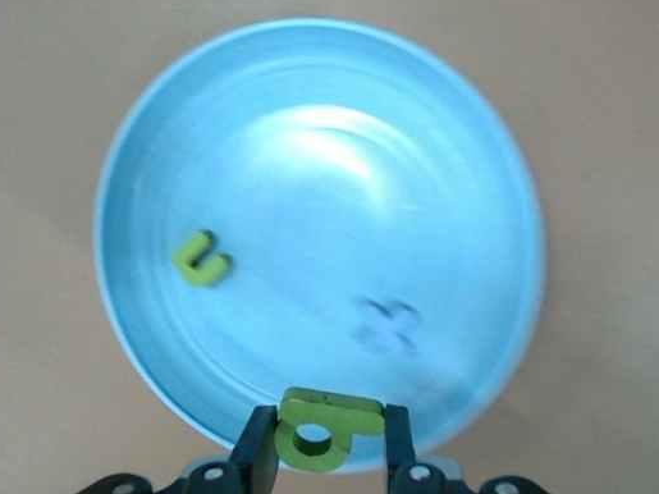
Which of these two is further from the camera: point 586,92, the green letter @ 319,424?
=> point 586,92
